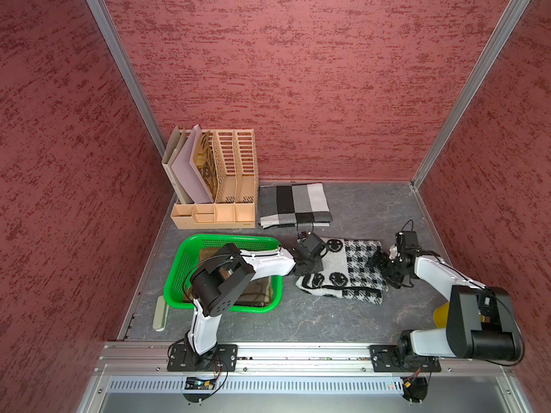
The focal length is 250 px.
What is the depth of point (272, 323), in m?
0.822
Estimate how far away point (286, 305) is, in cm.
85.9
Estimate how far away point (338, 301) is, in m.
0.862
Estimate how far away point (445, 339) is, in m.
0.515
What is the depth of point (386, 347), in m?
0.774
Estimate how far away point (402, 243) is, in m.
0.767
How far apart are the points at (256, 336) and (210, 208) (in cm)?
51.1
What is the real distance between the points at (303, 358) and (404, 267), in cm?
41.3
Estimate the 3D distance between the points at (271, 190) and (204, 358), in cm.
70.9
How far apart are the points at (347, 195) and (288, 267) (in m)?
0.637
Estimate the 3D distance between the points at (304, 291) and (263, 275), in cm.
32.7
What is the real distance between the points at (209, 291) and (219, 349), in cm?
38.6
